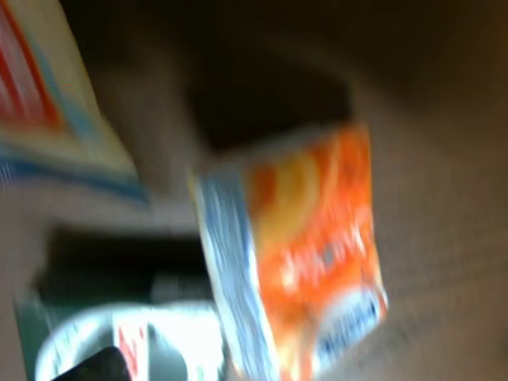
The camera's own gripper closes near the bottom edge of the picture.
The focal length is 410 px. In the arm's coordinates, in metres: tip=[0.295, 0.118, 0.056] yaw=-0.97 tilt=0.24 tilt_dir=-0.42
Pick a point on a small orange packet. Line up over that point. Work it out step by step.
Small orange packet: at (293, 252)
Going straight down, the gripper lands at: (296, 314)
Gap right in the image ≈ -0.001 m
Gap up in the image ≈ 0.020 m
Image right, in the arm's axes = (cos(yaw), sin(yaw)) = (cos(-0.97), sin(-0.97)) = (0.565, -0.825)
Image up, in the arm's axes = (-sin(yaw), cos(yaw)) = (0.825, 0.565)
Move = gap right · image right + gap up · image up = -0.001 · (0.565, -0.825) + 0.020 · (0.825, 0.565) = (0.016, 0.012) m
Goal = tip + move = (0.295, 0.118) + (0.016, 0.012) = (0.311, 0.130) m
Length of the move = √(0.016² + 0.012²) = 0.02000 m
Lined up to begin with (within 0.02 m)? 0.02000 ≥ 0.02, so no
